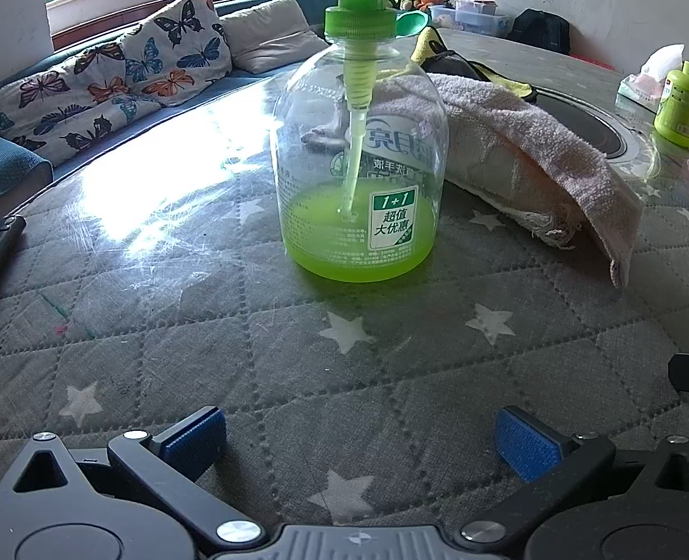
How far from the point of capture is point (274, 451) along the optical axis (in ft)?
0.462

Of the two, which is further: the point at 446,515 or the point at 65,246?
the point at 65,246

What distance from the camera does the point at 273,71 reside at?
1.721 metres

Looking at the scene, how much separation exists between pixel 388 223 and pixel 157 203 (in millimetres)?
179

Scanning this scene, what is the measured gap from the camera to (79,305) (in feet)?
0.653

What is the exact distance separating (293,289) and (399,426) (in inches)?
3.41

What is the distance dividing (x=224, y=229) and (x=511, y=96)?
196mm

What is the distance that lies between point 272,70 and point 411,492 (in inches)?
76.85

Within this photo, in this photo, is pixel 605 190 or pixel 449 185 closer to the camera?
pixel 605 190

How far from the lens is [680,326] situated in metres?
0.179

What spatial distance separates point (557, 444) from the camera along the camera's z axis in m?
0.094

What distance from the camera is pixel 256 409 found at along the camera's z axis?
0.504 feet

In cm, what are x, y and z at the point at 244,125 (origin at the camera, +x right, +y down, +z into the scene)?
(-9.4, -14.7, 37.3)

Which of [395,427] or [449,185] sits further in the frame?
[449,185]

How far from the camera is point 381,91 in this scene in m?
0.155

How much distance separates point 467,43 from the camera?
0.744 m

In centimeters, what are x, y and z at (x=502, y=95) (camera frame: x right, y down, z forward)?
(9.7, -11.8, 23.4)

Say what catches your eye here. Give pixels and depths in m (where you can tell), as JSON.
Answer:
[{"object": "pale pink towel", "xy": [523, 160], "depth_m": 0.221}, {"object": "clear pump bottle", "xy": [360, 160]}]
